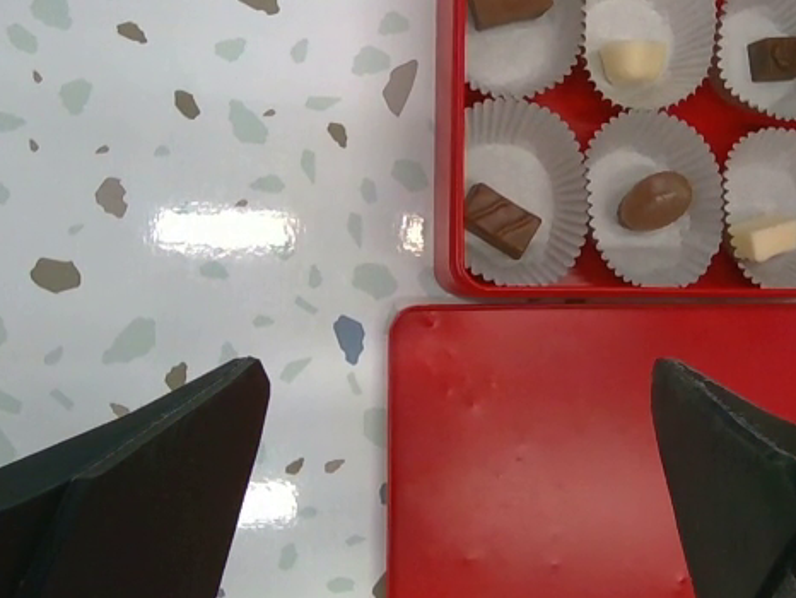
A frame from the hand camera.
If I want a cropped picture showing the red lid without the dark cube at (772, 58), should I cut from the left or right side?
Right
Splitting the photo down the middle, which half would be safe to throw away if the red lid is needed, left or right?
Left
